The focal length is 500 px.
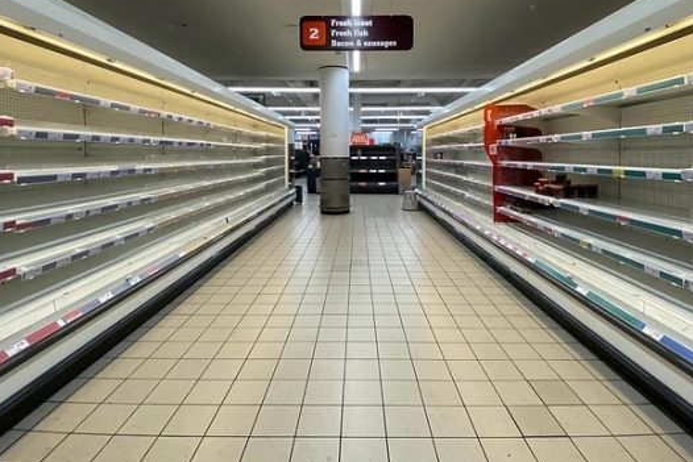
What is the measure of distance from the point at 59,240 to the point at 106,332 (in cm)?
76

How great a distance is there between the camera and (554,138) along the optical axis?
425 centimetres

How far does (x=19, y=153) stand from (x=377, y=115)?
91.6 feet

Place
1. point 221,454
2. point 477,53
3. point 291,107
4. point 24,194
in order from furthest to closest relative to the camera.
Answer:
1. point 291,107
2. point 477,53
3. point 24,194
4. point 221,454

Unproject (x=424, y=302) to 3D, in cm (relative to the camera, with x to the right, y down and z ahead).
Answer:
(74, 67, 471)

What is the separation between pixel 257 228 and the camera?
8.74 meters

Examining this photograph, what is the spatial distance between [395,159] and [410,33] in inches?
437

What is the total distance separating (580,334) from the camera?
3548mm

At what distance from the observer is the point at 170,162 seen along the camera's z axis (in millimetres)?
5323

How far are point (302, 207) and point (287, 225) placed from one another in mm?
3624

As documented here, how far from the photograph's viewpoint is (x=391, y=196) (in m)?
17.2

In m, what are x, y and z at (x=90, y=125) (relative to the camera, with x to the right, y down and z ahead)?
(-2.10, -0.87, 4.18)

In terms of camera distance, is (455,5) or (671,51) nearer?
(671,51)

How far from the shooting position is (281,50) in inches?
449

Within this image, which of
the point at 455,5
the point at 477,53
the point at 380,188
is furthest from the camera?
the point at 380,188

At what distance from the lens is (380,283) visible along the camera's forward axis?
5.40 meters

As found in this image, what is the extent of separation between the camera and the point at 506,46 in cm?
1094

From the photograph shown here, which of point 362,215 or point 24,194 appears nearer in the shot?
point 24,194

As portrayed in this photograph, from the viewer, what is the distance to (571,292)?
11.9 ft

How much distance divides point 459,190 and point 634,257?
5880 mm

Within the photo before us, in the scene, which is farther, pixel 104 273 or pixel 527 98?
pixel 527 98

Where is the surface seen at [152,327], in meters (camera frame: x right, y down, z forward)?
(-1.54, 0.76, 4.03)

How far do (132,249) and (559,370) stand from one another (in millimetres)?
3691
